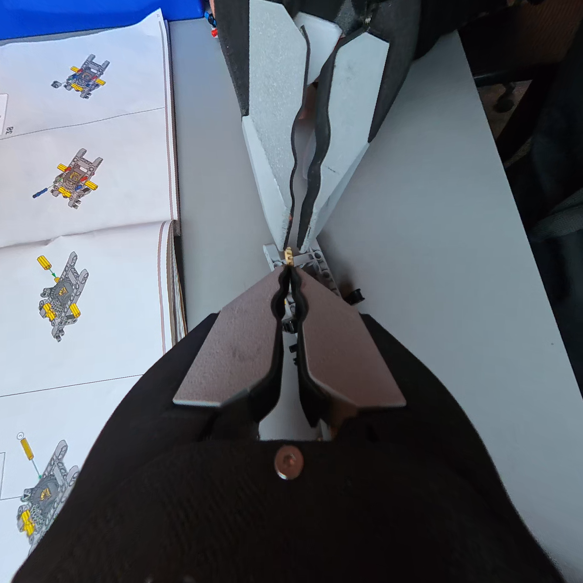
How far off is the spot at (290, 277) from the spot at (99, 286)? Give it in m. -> Approximately 0.153 metres
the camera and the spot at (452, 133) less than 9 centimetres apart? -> No
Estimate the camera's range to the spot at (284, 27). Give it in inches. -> Approximately 4.0 inches
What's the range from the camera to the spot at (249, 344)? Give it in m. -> Approximately 0.082 metres
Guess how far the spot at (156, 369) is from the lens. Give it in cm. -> Approximately 7.3 centimetres
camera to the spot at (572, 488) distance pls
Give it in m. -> Approximately 0.145 metres
